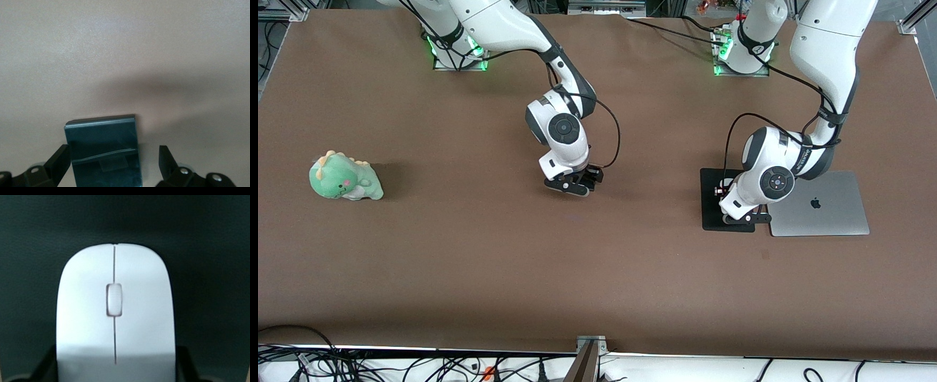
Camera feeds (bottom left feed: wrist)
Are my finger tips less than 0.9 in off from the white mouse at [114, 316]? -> no
